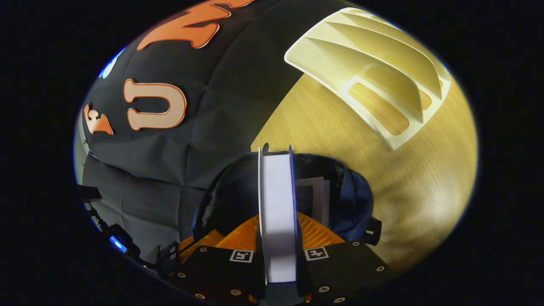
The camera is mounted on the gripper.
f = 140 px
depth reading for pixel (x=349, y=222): 19 cm
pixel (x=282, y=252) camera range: 9 cm
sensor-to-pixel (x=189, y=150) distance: 56 cm
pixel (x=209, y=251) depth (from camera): 6 cm
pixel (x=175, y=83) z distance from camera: 30 cm
